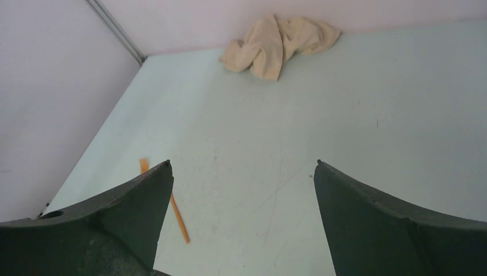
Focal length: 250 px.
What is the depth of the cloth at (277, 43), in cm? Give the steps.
Physical size: about 27.8 cm
Edge pixels: (233, 71), (316, 20)
Size in pixels = sqrt((316 - 233)^2 + (71 - 20)^2) = 97 px
Depth = focal length * physical size / size in pixels = 250 * 27.8 / 97 = 71.6 cm
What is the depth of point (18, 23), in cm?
70.5
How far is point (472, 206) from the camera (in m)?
0.39
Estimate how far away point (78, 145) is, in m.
0.88
